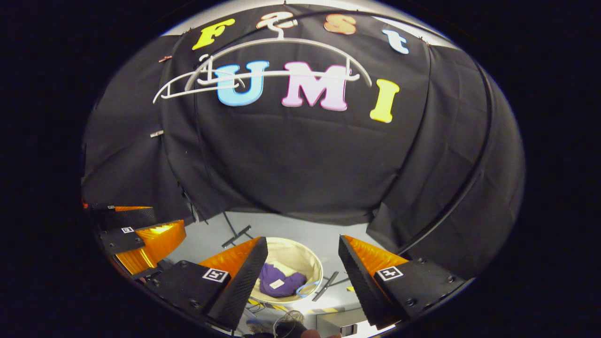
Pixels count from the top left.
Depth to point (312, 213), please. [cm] 117.4 cm
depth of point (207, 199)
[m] 1.117 m
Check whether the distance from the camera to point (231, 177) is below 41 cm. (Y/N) N
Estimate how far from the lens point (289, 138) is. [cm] 80.4 cm
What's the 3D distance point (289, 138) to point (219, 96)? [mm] 490 mm
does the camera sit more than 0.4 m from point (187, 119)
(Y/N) Y
